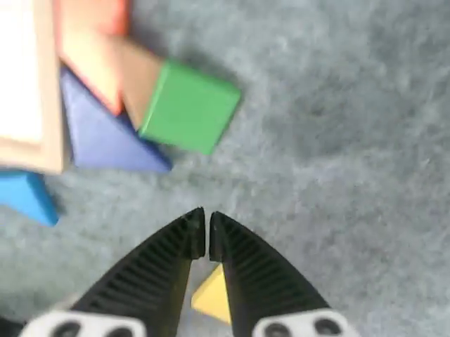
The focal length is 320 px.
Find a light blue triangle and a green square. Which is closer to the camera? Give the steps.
Light blue triangle: at (24, 193), depth ≈ 16.6 cm
Green square: at (193, 104), depth ≈ 13.8 cm
Depths: 13.8 < 16.6
Closer to the camera: green square
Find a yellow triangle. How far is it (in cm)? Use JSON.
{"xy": [209, 298], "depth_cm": 20.4}
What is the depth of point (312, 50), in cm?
13.5
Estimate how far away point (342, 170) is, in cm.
16.1
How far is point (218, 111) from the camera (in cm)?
14.1
